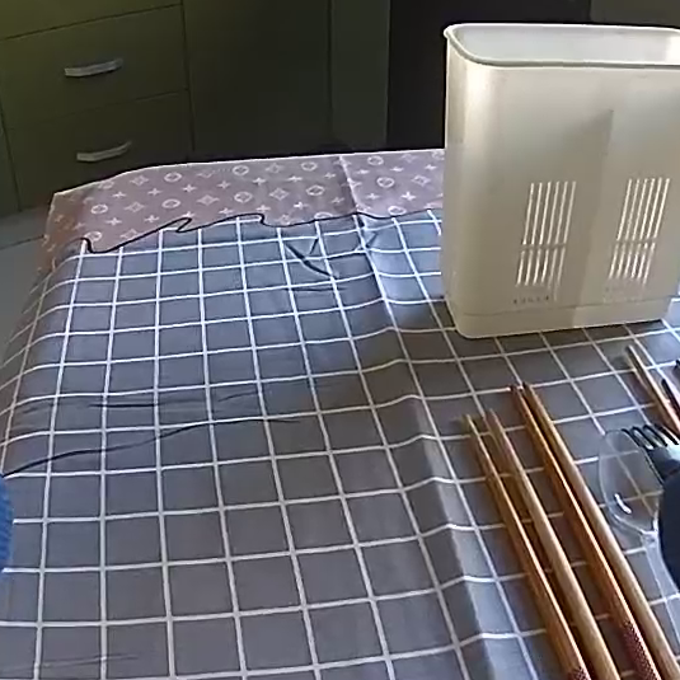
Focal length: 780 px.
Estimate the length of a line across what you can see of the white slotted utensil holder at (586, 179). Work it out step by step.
Actual size ≈ 16.5 cm
Edge pixels: (584, 328), (590, 25)
Size in the image = √((590 - 584)² + (328 - 25)²) = 303 px
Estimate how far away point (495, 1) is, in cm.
142.4
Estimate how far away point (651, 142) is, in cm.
36.0
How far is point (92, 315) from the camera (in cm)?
44.2
